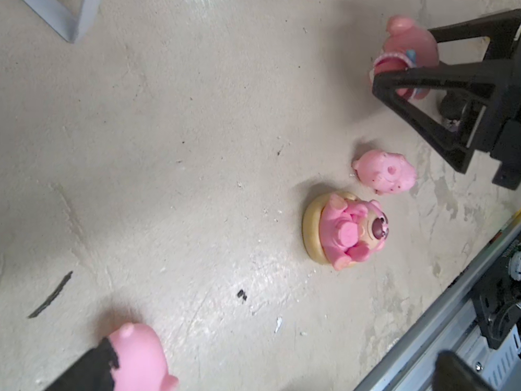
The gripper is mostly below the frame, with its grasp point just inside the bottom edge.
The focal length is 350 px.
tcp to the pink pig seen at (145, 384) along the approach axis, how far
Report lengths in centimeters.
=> 4.8 cm.
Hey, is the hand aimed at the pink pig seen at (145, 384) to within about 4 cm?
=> Nope.
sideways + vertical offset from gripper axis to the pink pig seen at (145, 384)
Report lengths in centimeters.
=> Left: 6.1 cm and down: 7.6 cm.
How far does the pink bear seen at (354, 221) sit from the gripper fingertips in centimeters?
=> 16.6 cm.
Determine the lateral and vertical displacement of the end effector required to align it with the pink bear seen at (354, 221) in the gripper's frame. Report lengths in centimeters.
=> Right: 6.0 cm and down: 5.4 cm.
